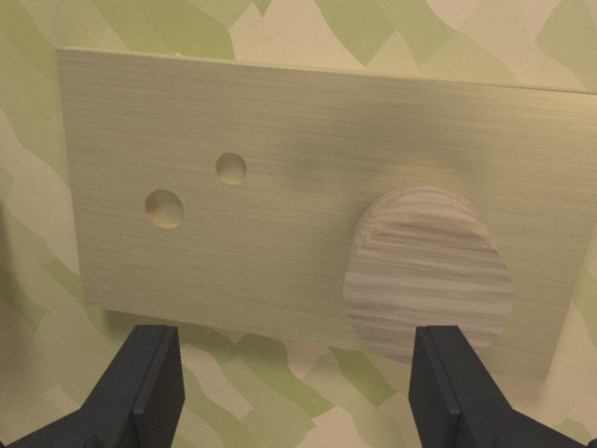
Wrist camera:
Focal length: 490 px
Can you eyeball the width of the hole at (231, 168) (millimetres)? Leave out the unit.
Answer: 11
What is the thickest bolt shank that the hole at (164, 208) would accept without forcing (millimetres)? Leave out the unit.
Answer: 15
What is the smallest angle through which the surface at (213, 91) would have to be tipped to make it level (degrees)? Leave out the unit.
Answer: 0
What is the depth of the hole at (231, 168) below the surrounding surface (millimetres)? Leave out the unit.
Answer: 4
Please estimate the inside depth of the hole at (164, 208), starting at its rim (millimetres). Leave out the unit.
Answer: 4
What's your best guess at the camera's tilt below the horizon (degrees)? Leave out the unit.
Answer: 67
